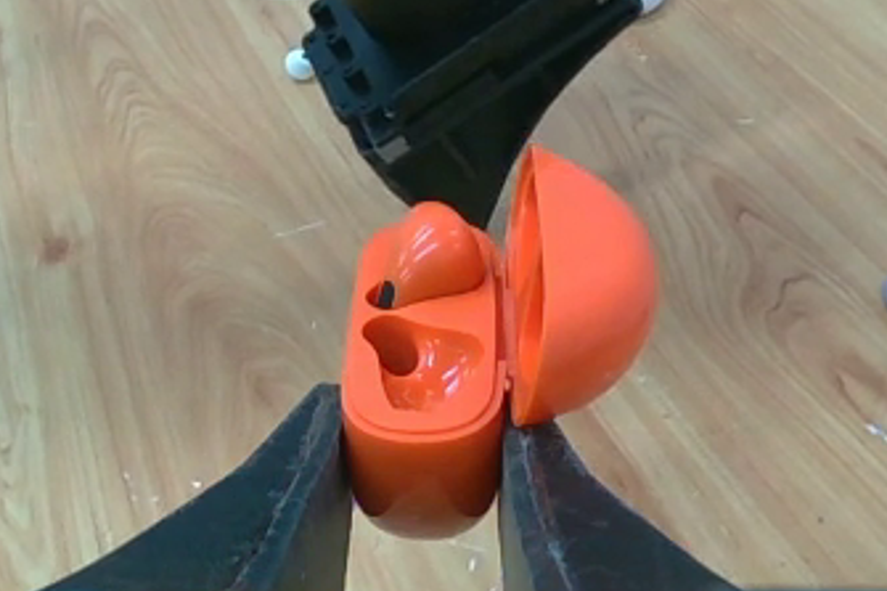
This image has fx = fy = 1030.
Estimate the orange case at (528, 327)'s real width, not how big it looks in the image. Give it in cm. 4.6
